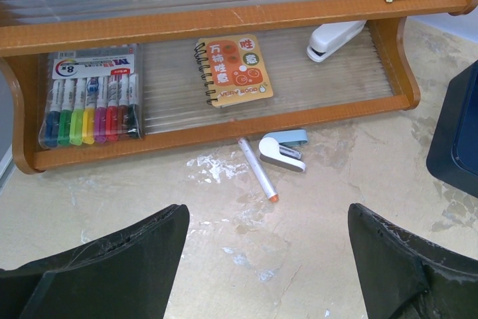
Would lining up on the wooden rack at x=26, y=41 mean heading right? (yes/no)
No.
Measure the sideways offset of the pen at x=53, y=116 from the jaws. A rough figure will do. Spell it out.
Left twenty-five centimetres.
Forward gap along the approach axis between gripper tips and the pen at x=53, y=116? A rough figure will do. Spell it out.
Seventeen centimetres.
